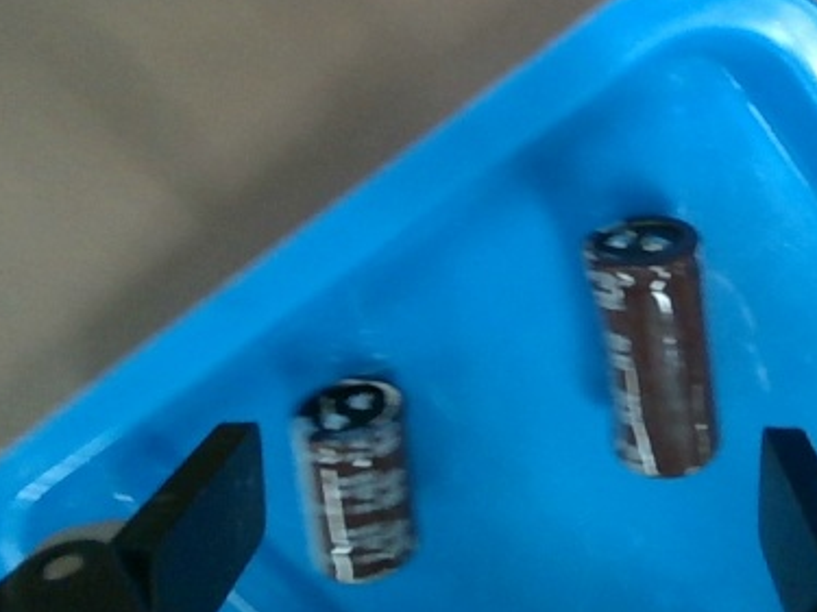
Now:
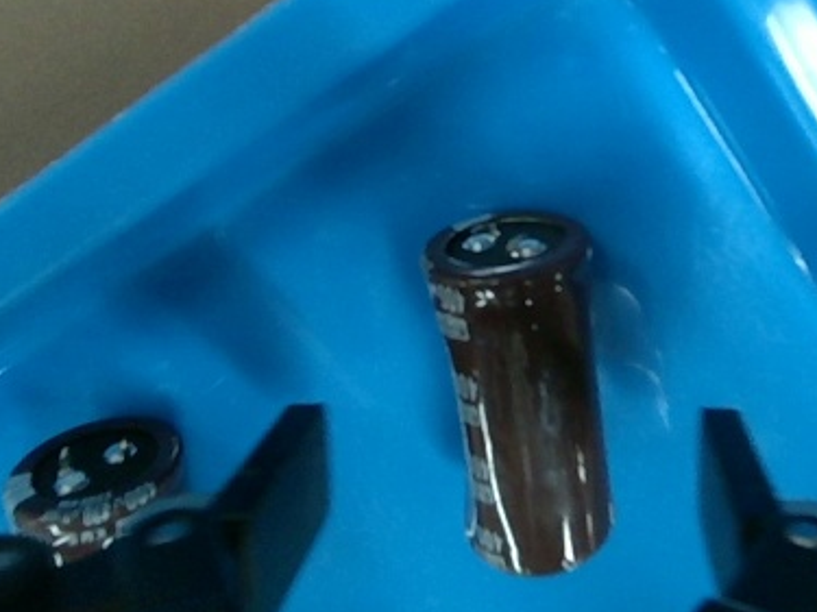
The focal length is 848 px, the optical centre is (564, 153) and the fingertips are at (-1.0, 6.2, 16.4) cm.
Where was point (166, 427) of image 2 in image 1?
[389, 383]
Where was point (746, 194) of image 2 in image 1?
[808, 198]
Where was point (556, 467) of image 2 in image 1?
[680, 398]
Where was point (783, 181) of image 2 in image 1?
out of view
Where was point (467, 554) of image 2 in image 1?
[614, 462]
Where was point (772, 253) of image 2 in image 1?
out of view
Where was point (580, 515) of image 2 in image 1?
[697, 432]
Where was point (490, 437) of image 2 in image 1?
[635, 378]
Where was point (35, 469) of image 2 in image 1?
[312, 413]
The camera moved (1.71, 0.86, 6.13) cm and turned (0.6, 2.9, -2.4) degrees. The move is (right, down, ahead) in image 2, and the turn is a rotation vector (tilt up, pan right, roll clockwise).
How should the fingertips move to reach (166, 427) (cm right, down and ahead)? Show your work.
Match in image 1: (389, 383)
Lens distortion: small
Corrected for the turn = (389, 383) rotated by (-0.6, -2.9, 2.4) degrees = (333, 387)
Disparity in x = 333 - 166 = 167 px
Pixels from centre = 333 - 564 = -231 px
Depth = (focal length * move right - pixels from centre * move ahead) / disparity = (848 * 1.71 - (-231) * 6.13) / 167 = (1450.08 - (-1416.03)) / 167 = 2866.11 / 167 = 17.2 cm
Right of the camera = (x - centre x) * depth / focal length = (166 - 564) * 17.2 / 848 = -8.1 cm
Down from the camera = (y - centre y) * depth / focal length = (427 - 153) * 17.2 / 848 = 5.6 cm
Offset = (right, down, depth) - fingertips = (-8.1, 5.6, 17.2) - (-1.0, 6.2, 16.4) = (-7.1, -0.6, 0.8) cm
Between the fingers? no
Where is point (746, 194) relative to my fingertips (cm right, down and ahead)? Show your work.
Match in image 1: (808, 198)
Lens distortion: small
Corrected for the turn = (808, 198) rotated by (-0.6, -2.9, 2.4) degrees = (760, 215)
Disparity in y = 215 - 194 = 21 px
Pixels from centre = 215 - 153 = 62 px
Depth = (focal length * move down - pixels from centre * move ahead) / disparity = (848 * 0.86 - 62 * 6.13) / 21 = (729.28 - 380.06) / 21 = 349.22 / 21 = 16.6 cm
Right of the camera = (x - centre x) * depth / focal length = (746 - 564) * 16.6 / 848 = 3.6 cm
Down from the camera = (y - centre y) * depth / focal length = (194 - 153) * 16.6 / 848 = 0.8 cm
Offset = (right, down, depth) - fingertips = (3.6, 0.8, 16.6) - (-1.0, 6.2, 16.4) = (4.6, -5.4, 0.2) cm
Between the fingers? no
